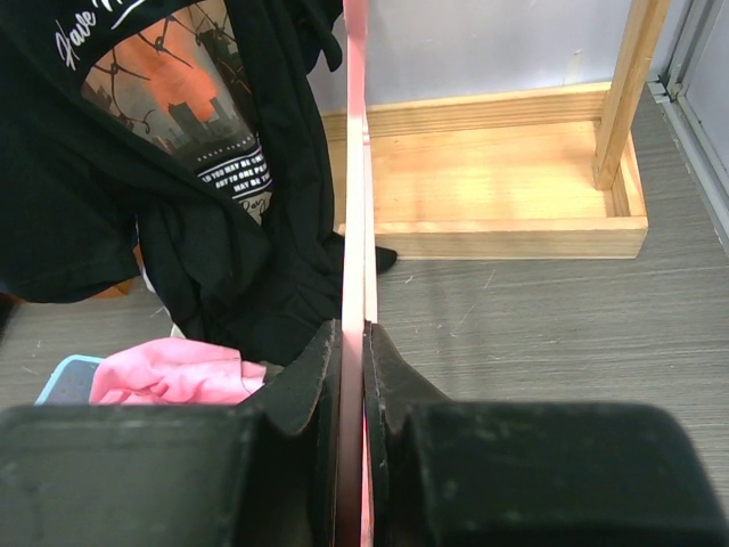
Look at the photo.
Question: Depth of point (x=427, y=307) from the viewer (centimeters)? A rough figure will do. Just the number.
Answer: 51

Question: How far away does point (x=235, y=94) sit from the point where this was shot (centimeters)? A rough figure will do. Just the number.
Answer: 45

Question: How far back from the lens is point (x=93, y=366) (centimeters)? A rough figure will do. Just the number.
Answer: 49

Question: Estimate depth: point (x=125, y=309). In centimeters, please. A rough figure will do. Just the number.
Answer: 62

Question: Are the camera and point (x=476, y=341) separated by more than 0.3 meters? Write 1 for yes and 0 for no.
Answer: 1

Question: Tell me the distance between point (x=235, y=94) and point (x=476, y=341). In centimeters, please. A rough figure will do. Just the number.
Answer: 36

